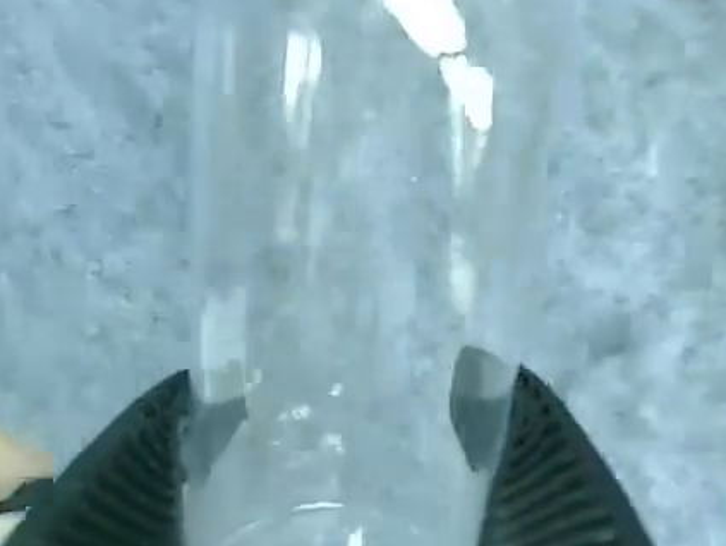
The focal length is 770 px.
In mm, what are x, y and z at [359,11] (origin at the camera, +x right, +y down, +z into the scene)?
(-1, -45, 132)

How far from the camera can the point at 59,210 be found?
157mm

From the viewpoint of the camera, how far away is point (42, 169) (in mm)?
154

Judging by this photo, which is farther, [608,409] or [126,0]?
[608,409]

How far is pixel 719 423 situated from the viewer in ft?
0.539

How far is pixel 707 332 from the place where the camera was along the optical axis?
157 millimetres

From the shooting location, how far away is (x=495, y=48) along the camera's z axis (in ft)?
0.448

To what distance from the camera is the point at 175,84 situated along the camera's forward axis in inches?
5.72

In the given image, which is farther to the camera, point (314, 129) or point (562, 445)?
point (314, 129)

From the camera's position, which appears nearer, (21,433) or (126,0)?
(126,0)

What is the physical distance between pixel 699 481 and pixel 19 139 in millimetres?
158

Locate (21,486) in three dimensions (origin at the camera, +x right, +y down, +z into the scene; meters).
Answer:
(-0.079, 0.049, 0.183)

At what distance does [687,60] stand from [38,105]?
12.1 centimetres

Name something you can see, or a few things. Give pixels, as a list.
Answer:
- bottle (356,249)

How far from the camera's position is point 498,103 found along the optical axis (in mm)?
139

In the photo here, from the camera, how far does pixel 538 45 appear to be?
138 mm

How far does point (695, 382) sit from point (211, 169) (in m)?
0.108

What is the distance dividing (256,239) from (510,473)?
7.0 cm
